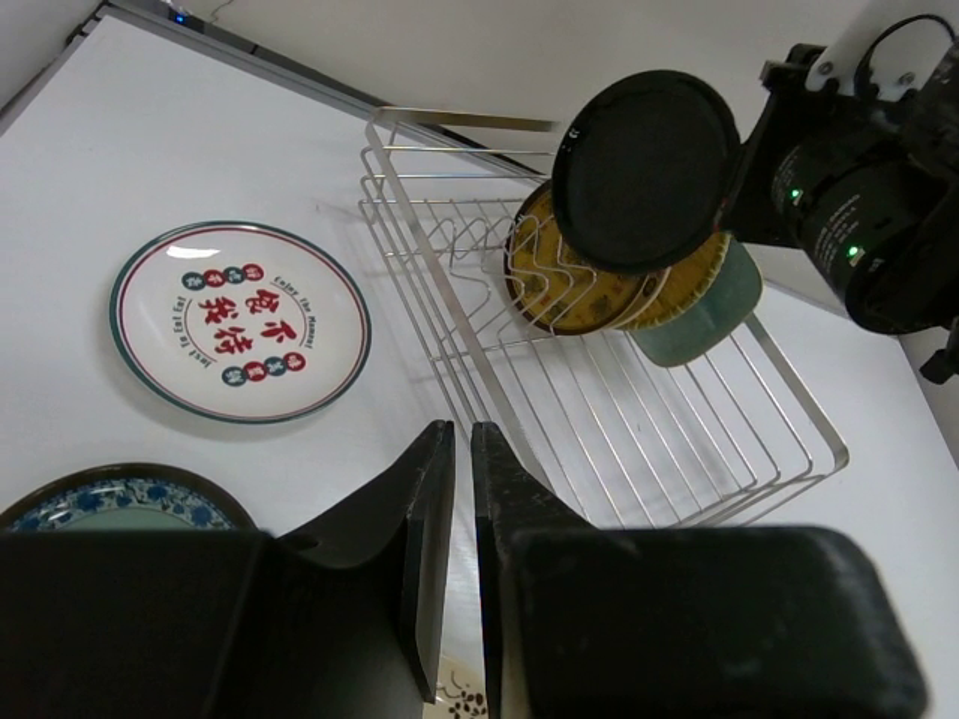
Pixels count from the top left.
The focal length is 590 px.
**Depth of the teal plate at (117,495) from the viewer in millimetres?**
337

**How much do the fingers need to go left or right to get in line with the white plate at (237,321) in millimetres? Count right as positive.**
-174

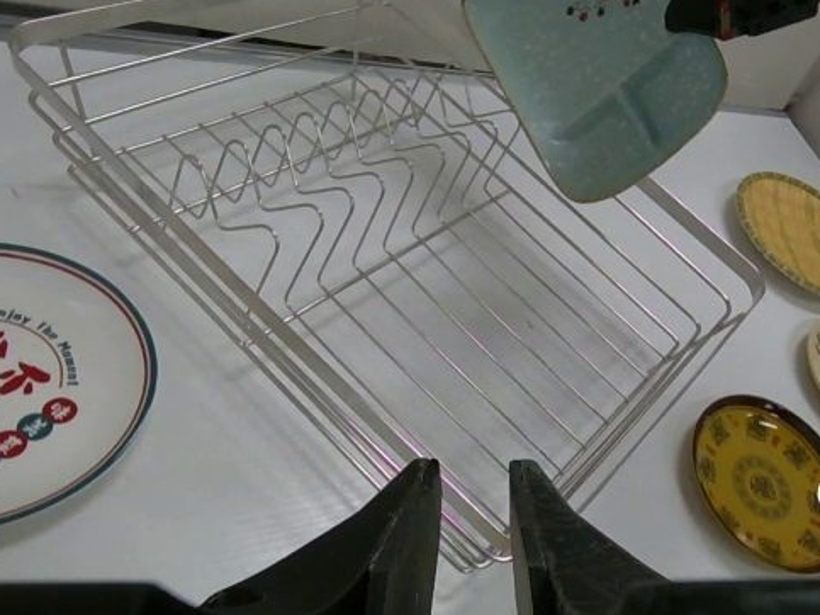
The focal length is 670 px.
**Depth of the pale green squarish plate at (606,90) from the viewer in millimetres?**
455

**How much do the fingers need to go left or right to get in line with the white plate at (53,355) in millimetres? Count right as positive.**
-250

